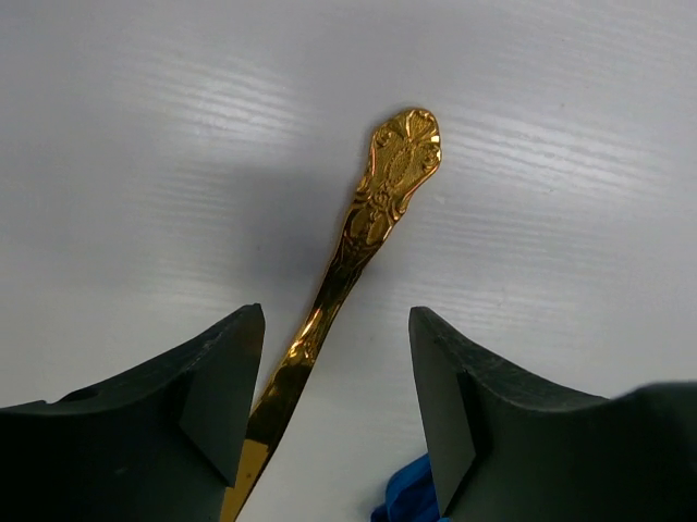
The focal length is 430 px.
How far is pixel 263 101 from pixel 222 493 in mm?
118

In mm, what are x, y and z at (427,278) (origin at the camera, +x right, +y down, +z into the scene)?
(31, 5, 172)

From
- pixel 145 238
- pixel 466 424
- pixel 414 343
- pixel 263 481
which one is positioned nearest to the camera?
pixel 466 424

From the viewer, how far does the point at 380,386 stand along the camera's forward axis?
0.190m

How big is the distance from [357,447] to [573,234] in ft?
0.442

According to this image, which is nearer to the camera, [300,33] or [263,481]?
[300,33]

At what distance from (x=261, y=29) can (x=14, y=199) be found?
10.7 cm

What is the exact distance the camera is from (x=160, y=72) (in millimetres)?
140

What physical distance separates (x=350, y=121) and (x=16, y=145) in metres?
0.115

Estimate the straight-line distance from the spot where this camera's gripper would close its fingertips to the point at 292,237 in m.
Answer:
0.035

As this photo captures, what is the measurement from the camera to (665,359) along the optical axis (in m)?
0.193

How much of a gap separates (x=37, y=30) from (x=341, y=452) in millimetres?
201

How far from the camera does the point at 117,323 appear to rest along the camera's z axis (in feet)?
0.563

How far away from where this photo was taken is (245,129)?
148mm

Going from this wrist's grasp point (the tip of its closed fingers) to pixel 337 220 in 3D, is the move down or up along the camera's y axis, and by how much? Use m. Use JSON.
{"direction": "up", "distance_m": 0.034}

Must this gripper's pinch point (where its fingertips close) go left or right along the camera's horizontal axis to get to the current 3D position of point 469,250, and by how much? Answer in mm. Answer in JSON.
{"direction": "right", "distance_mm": 53}

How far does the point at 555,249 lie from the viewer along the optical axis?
0.170m

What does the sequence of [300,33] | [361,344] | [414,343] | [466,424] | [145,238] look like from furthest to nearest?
[361,344]
[145,238]
[300,33]
[414,343]
[466,424]

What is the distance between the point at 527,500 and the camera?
0.153 feet

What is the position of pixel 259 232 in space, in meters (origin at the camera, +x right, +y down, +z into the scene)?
(-0.035, -0.013, 0.161)

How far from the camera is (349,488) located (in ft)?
0.693

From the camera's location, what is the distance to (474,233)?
166 millimetres

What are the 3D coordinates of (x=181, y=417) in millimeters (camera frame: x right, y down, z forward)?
(-27, 23, 66)

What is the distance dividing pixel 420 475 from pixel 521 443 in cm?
5.5

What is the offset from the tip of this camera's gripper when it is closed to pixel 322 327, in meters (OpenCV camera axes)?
(-0.006, 0.009, 0.025)

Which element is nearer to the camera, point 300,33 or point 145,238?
point 300,33
